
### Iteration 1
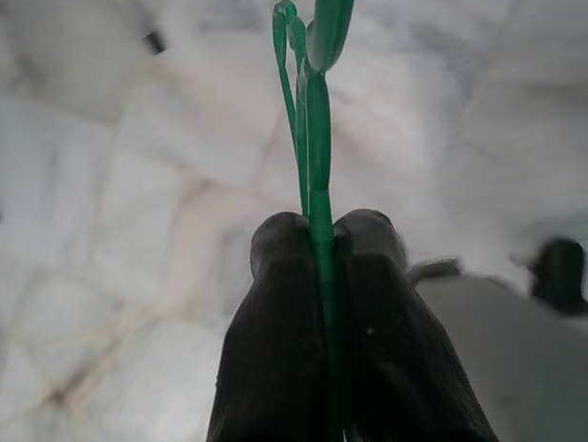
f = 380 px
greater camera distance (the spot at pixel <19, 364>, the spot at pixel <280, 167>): The spot at pixel <19, 364>
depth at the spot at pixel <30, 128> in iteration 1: 33.1 inches

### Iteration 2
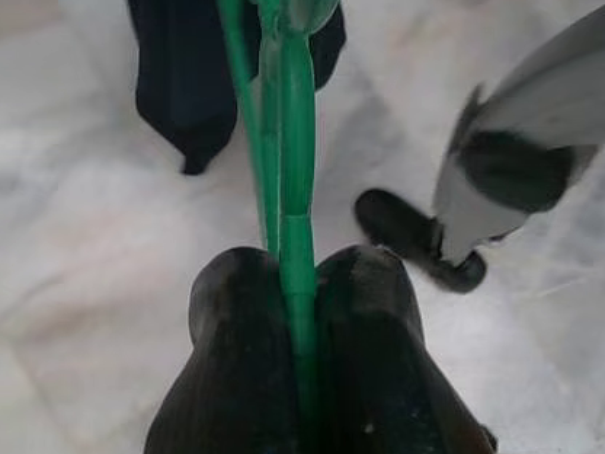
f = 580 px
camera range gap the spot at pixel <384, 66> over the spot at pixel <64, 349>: 5.5 inches
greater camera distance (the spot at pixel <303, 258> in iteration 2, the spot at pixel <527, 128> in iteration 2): The spot at pixel <527, 128> in iteration 2

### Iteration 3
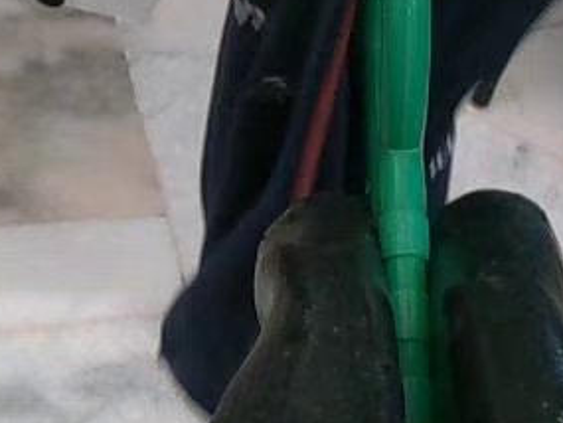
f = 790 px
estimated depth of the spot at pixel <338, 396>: 2.4 inches
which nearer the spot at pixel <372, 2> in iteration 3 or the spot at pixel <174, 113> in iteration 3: The spot at pixel <372, 2> in iteration 3
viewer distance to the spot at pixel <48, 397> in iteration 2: 27.4 inches
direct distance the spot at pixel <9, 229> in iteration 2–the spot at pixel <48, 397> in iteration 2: 8.8 inches
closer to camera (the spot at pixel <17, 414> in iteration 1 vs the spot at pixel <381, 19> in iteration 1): The spot at pixel <381, 19> in iteration 1
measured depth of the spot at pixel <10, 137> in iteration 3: 37.0 inches
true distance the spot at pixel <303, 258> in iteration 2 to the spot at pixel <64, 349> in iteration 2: 28.0 inches
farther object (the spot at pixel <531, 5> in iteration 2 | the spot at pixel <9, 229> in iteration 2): The spot at pixel <531, 5> in iteration 2
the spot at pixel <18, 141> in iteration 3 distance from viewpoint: 36.9 inches
